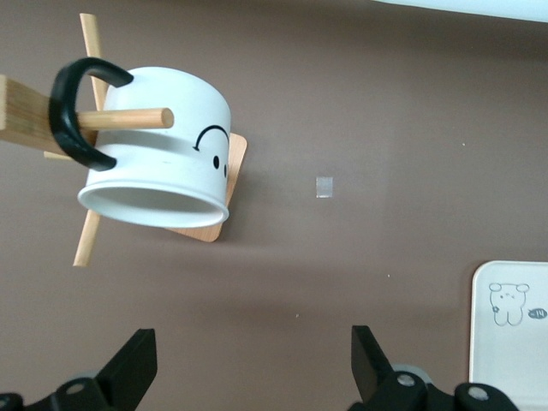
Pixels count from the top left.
Operator: Does the cup at x=158, y=162 come before or after the image centre in a right-to-left scan?
Robot: After.
Operator: Want the cup at x=158, y=162 farther from the image centre? Push it from which side, right or left?
Robot: Right.
